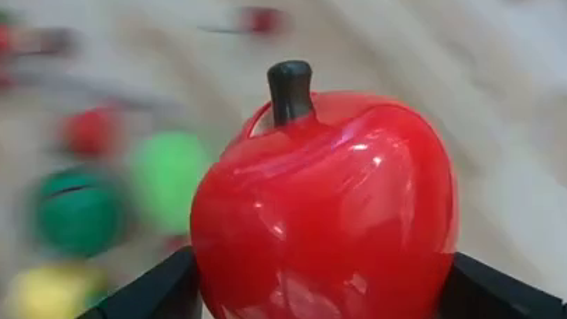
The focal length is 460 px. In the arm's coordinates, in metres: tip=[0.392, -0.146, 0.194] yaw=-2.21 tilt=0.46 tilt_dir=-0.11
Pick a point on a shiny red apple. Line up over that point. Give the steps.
Shiny red apple: pixel (326, 231)
Spot straight below the gripper: (328, 265)
Error right in the picture ≈ 0.004 m
Error up in the picture ≈ 0.009 m
Picture right, in the arm's axes = (cos(yaw), sin(yaw)) = (cos(-2.21), sin(-2.21)) = (-0.597, -0.803)
Picture up, in the arm's axes = (-sin(yaw), cos(yaw)) = (0.803, -0.597)
Move = error right · picture right + error up · picture up = 0.004 · (-0.597, -0.803) + 0.009 · (0.803, -0.597) = (0.005, -0.009) m
Goal = tip + move = (0.392, -0.146) + (0.005, -0.009) = (0.397, -0.155) m
Length of the move = √(0.005² + (-0.009)²) = 0.010 m
Already lined up (within 0.02 m)? 0.010 < 0.02, so yes
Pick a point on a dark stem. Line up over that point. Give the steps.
Dark stem: pixel (289, 86)
Spot straight below the gripper: (328, 265)
Error right in the picture ≈ -0.004 m
Error up in the picture ≈ 0.038 m
Picture right, in the arm's axes = (cos(yaw), sin(yaw)) = (cos(-2.21), sin(-2.21)) = (-0.597, -0.803)
Picture up, in the arm's axes = (-sin(yaw), cos(yaw)) = (0.803, -0.597)
Move = error right · picture right + error up · picture up = -0.004 · (-0.597, -0.803) + 0.038 · (0.803, -0.597) = (0.033, -0.019) m
Goal = tip + move = (0.392, -0.146) + (0.033, -0.019) = (0.425, -0.165) m
Length of the move = √(0.033² + (-0.019)²) = 0.038 m
Already lined up (within 0.02 m)? 0.038 ≥ 0.02, so no
